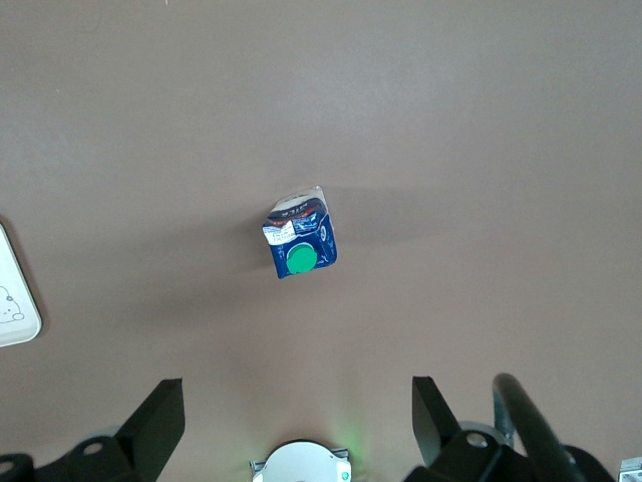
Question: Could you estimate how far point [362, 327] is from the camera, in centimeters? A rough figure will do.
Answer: approximately 67 centimeters

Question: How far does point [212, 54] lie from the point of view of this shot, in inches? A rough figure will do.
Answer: approximately 22 inches

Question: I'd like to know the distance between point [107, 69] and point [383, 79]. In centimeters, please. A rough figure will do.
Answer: approximately 40 centimeters

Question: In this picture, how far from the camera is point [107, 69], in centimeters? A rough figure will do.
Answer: approximately 56 centimeters

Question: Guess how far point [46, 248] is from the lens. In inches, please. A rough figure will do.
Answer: approximately 24 inches

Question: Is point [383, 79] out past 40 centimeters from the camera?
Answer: yes

